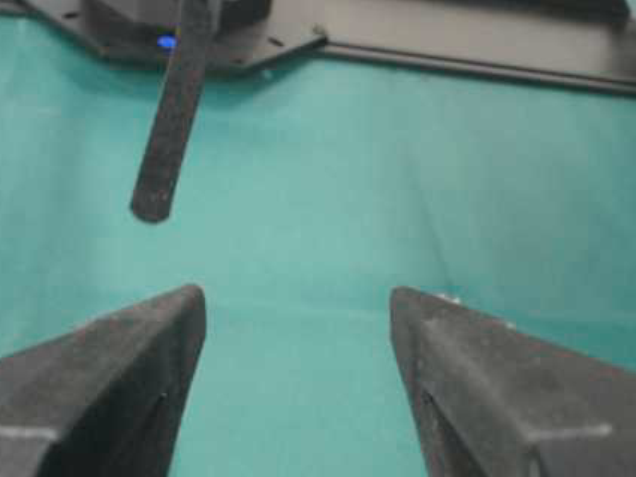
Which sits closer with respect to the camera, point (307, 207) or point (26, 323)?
point (26, 323)

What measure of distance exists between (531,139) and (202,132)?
0.21m

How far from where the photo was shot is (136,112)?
0.56 m

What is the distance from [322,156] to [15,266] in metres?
0.19

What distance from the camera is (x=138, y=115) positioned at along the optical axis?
0.56 metres

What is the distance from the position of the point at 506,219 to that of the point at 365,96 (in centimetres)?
13.1

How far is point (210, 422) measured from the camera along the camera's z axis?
0.40 metres

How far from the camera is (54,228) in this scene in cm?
47.2

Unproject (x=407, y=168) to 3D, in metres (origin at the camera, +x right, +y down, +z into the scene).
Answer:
(0.052, -0.041, 0.570)

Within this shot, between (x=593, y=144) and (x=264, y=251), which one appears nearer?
(x=264, y=251)

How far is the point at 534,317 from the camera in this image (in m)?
0.49

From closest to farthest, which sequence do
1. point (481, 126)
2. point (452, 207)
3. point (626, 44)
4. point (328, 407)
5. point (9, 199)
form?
point (328, 407)
point (9, 199)
point (452, 207)
point (481, 126)
point (626, 44)

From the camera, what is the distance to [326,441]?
0.41 m

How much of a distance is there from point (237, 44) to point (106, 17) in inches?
3.22

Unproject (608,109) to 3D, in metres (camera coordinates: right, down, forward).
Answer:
(0.199, -0.088, 0.666)

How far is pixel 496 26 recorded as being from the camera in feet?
2.42

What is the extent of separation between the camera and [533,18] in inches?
29.68

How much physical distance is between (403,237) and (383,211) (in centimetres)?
2.1

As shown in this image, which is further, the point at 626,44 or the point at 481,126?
the point at 626,44

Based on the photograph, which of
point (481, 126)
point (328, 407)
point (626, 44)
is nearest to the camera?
point (328, 407)

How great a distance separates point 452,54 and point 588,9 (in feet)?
0.61

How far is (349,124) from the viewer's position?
592 mm

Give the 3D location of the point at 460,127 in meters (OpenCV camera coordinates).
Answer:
(0.089, -0.070, 0.614)
